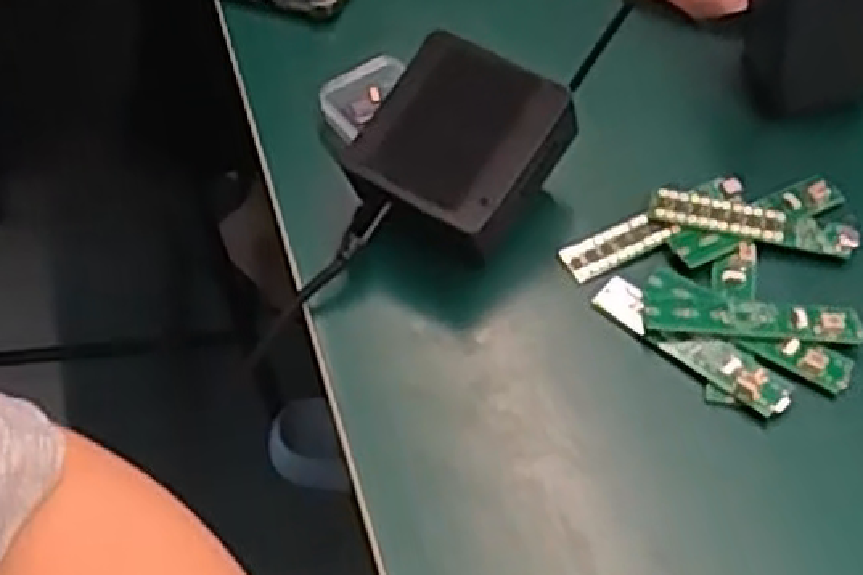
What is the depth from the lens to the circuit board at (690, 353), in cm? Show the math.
Edge pixels: (600, 288), (782, 413)
Real size across the view ≈ 8.8 cm
Size in pixels = √((782 - 600)² + (413 - 288)²) = 221 px
Focal length ≈ 1140 px
Depth = focal length × real size / size in pixels = 1140 × 8.8 / 221 = 45.4 cm
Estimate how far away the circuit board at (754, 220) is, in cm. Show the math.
Edge pixels: (651, 202), (858, 245)
Real size across the view ≈ 9.1 cm
Size in pixels = √((858 - 651)² + (245 - 202)²) = 211 px
Depth = focal length × real size / size in pixels = 1140 × 9.1 / 211 = 49.2 cm
